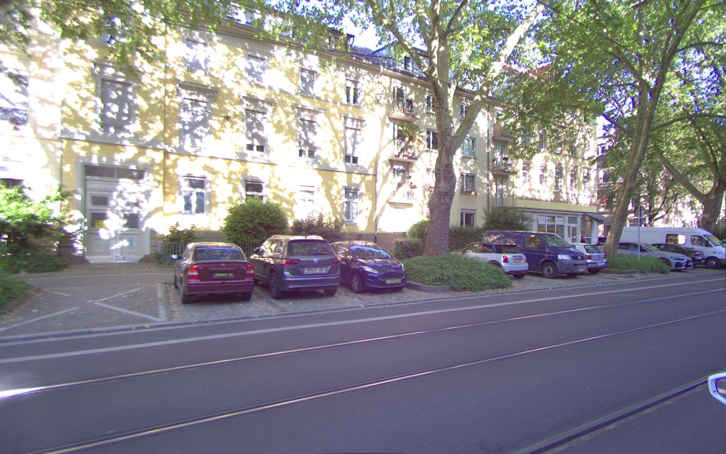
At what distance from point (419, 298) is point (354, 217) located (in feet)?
48.4

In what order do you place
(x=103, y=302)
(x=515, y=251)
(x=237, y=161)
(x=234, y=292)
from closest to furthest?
(x=103, y=302), (x=234, y=292), (x=515, y=251), (x=237, y=161)

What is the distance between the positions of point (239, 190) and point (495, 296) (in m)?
15.2

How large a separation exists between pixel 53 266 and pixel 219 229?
240 inches

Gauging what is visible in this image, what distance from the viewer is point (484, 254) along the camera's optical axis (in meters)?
15.2

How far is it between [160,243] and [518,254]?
49.6 ft

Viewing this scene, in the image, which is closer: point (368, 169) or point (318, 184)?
point (318, 184)

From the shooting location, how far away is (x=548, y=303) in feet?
28.0

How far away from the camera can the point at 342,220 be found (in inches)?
937

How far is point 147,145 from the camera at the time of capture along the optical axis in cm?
1764

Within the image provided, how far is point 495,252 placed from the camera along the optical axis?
1489cm

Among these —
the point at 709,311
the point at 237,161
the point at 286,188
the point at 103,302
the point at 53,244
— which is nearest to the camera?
the point at 709,311

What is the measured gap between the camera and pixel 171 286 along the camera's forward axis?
36.6 ft

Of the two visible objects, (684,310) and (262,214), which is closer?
(684,310)

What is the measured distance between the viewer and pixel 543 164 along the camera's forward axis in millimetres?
34635

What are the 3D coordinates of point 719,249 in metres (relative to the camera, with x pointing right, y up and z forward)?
(21.24, -1.15, 22.35)

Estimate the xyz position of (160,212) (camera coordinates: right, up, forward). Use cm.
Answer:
(-1022, 83, 1856)

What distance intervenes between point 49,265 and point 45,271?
2.23ft

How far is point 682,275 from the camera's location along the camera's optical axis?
1608 cm

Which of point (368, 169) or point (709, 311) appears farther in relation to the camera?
point (368, 169)

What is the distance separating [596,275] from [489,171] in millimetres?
16307

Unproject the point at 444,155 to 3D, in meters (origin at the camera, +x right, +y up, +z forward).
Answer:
(2.80, 2.56, 13.33)

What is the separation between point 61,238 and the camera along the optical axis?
16.0 metres
